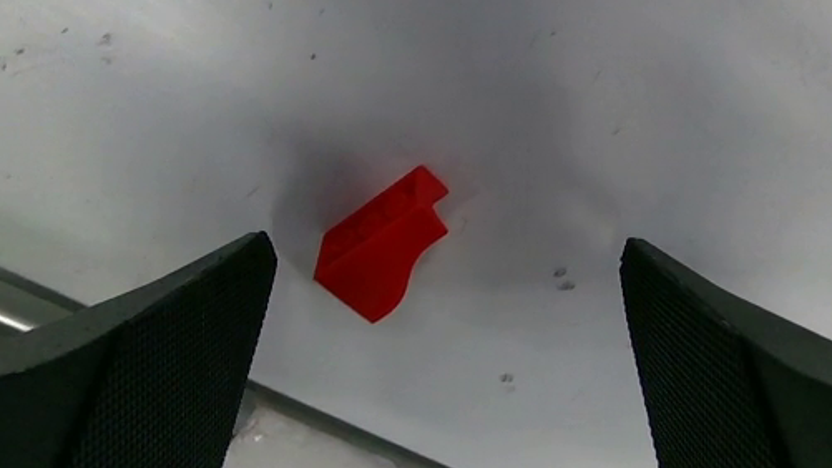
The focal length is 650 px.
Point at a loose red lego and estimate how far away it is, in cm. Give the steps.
Position in the image: (381, 249)
Opposite edges: (339, 300), (432, 173)
Apparent span = sqrt((432 - 339)**2 + (300 - 173)**2) = 157 px
Real span ~ 3.5 cm
Distance = focal length * real span / apparent span = 650 * 3.5 / 157 = 14.5 cm
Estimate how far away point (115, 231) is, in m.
0.153
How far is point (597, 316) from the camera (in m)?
0.171
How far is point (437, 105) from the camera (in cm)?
13.5
